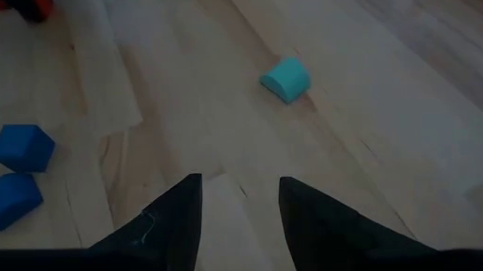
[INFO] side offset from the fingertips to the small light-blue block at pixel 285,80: Right: 1.9 inches.
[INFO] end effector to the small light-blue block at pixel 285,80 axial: 6.4 inches.
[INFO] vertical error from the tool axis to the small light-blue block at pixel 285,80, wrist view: Up: 0.3 inches.
